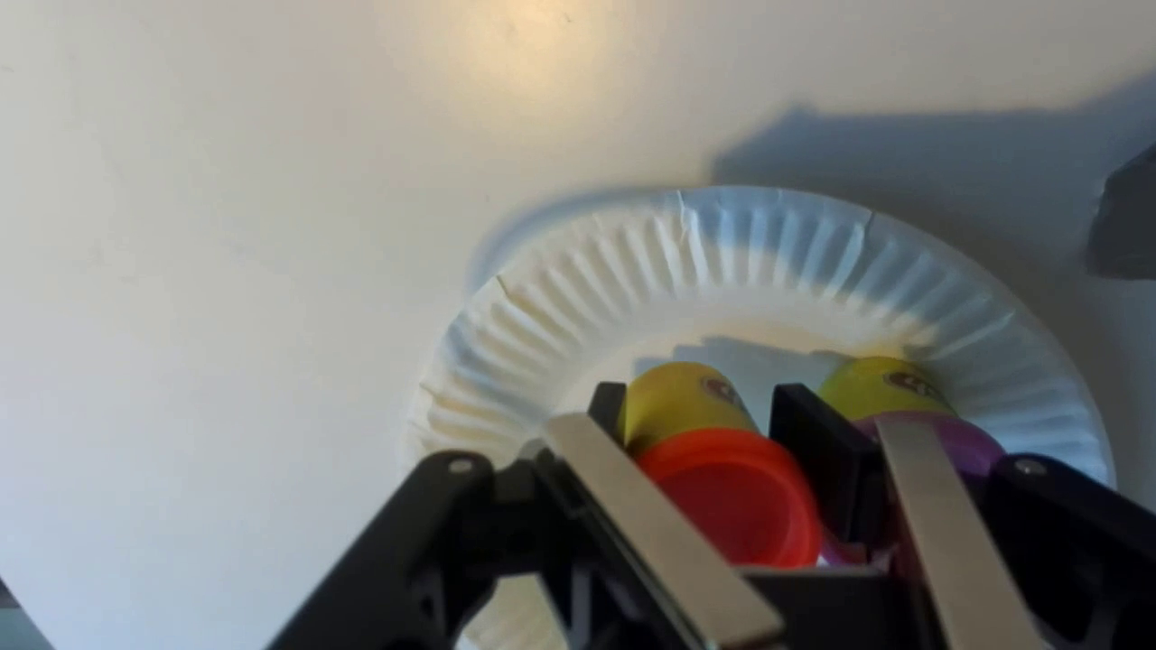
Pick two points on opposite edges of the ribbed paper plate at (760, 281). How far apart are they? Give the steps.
True size ≈ 17.5 cm
Edges: (451, 326), (1053, 338)
Size in pixels = √((1053 - 451)² + (338 - 326)²) = 602 px
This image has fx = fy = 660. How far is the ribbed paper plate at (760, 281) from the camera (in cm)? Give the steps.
Distance = focal length × true size / size in pixels = 660 × 17.5 / 602 = 19.2 cm
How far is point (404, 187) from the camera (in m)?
0.214
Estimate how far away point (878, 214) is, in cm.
18.0
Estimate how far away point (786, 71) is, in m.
0.183
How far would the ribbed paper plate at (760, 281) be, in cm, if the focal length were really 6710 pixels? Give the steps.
Distance = focal length × true size / size in pixels = 6710 × 17.5 / 602 = 195.1 cm
